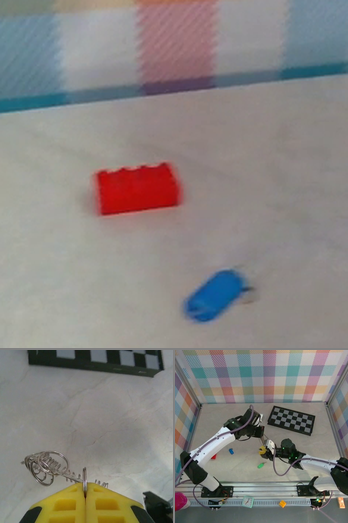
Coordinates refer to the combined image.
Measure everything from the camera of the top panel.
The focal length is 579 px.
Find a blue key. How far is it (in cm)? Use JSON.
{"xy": [216, 293], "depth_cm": 36.6}
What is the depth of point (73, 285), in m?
0.383
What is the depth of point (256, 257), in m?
0.405
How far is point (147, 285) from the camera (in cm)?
38.3
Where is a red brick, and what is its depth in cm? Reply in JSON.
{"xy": [137, 188], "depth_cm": 44.2}
